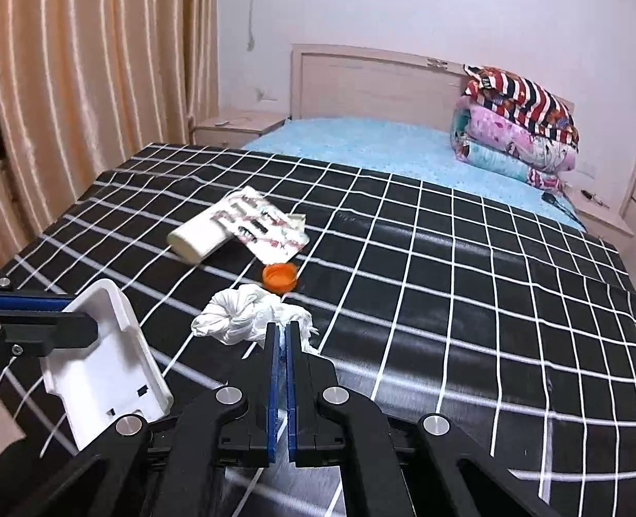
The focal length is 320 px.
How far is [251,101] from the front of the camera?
6.672ft

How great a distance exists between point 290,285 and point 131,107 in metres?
1.607

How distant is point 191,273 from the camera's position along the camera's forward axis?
28.7 cm

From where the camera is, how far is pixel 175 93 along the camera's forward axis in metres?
1.550

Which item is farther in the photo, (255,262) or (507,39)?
(507,39)

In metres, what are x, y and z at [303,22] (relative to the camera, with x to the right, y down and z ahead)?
(-0.052, -1.475, 1.596)

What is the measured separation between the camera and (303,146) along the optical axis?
1.366 metres

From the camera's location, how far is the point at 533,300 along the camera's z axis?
27.4cm

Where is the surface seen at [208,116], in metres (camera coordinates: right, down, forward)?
(-0.734, -0.981, 1.947)

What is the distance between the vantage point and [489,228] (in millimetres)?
370

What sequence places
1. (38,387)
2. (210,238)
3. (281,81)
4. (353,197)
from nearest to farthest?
(38,387) → (210,238) → (353,197) → (281,81)

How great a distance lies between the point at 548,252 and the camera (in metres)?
0.339

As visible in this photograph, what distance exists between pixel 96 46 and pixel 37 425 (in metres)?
1.584

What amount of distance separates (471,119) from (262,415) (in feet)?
5.217

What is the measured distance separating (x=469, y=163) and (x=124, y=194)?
1.442 m

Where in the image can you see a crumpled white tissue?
[247, 316]

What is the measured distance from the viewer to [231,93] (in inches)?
79.51

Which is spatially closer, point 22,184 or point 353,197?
point 353,197
